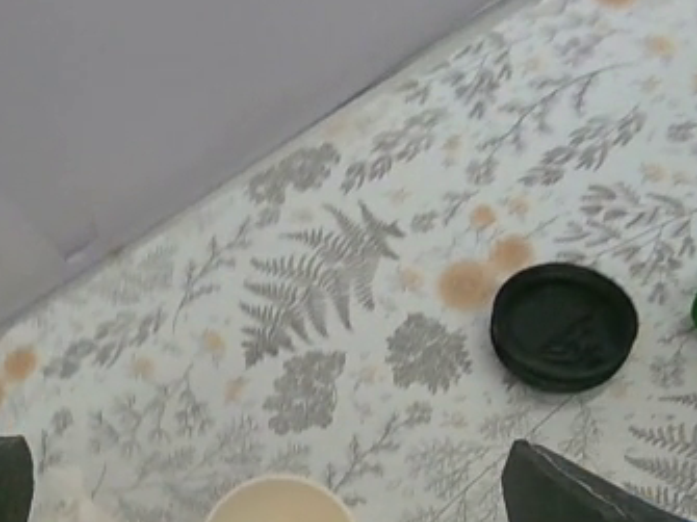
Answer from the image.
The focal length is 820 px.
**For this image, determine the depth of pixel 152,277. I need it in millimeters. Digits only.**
650

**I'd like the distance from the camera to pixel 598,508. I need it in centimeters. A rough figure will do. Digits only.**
11

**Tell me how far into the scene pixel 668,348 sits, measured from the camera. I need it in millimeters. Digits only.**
568

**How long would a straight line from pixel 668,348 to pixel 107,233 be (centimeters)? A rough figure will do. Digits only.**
43

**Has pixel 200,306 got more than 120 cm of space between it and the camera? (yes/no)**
no

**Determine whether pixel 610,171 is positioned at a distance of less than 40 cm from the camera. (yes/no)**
no

